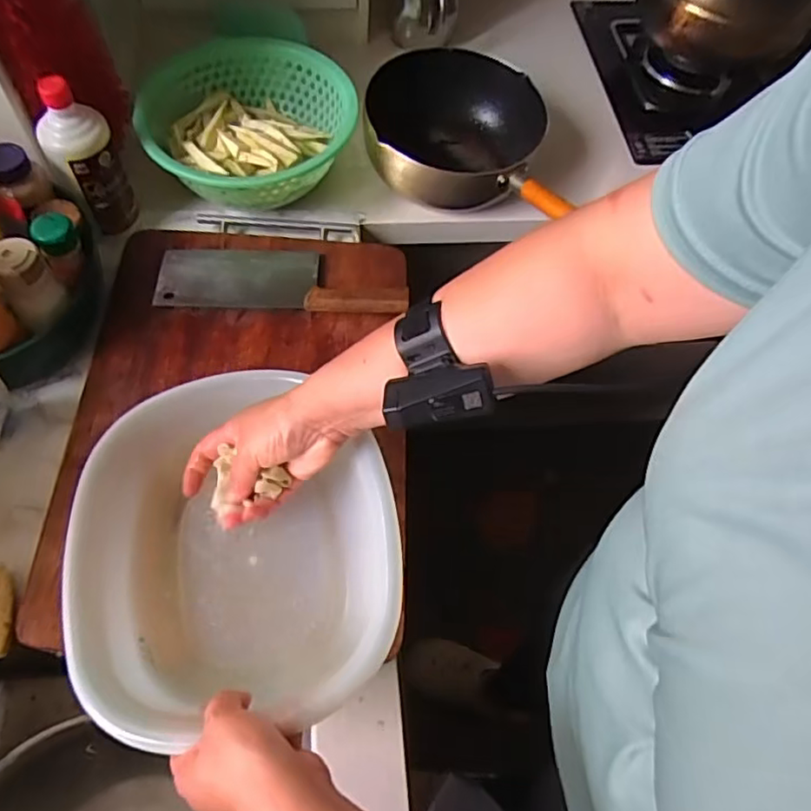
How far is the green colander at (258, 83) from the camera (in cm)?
78.9
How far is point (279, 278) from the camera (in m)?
0.703
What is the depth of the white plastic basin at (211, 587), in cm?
51.5
